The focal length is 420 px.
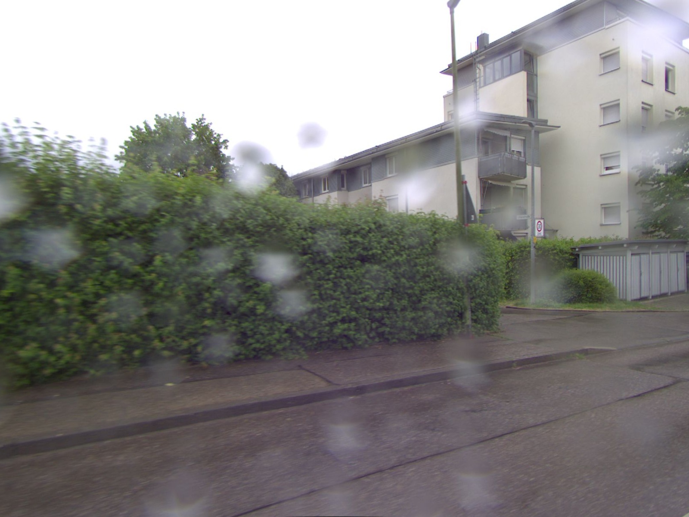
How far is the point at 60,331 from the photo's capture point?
469cm

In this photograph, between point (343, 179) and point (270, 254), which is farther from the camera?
point (343, 179)

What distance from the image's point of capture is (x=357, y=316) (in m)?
6.67

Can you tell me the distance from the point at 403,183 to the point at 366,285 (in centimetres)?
2115

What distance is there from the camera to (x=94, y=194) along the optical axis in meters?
4.79

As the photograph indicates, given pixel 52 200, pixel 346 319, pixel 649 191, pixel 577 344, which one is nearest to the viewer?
pixel 52 200

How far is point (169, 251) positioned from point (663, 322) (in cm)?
1178

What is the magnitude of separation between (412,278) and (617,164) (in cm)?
2199

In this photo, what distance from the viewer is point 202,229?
5.49 meters

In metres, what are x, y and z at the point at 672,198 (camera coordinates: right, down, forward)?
(15.42, -2.71, 20.17)

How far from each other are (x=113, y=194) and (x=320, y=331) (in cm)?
331

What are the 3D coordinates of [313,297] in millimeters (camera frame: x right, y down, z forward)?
(-478, 565, 6411)

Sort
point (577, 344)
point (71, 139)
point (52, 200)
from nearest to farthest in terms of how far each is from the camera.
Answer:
1. point (52, 200)
2. point (71, 139)
3. point (577, 344)

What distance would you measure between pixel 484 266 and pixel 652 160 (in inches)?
932

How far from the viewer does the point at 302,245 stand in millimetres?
6236

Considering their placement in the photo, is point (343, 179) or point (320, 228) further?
point (343, 179)

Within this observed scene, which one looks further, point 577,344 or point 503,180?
point 503,180

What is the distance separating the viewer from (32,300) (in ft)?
14.7

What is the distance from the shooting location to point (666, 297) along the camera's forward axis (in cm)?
1665

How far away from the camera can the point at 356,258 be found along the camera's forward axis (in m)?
6.65

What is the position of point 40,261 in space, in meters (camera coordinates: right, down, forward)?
(-3.25, 0.03, 4.48)

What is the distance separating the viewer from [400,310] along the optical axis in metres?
7.15

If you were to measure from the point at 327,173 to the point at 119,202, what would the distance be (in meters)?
30.4
